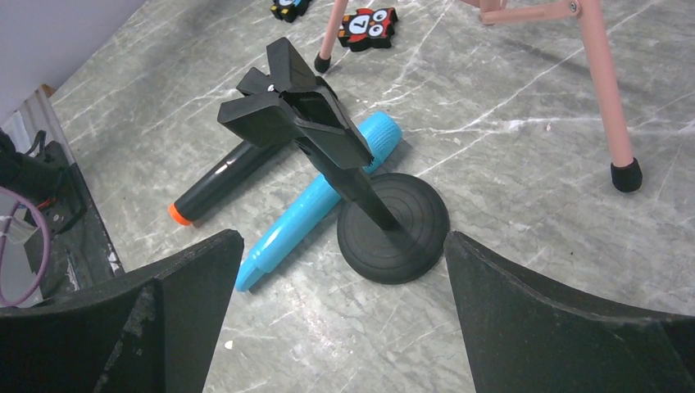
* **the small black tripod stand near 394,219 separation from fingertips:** 7 in.
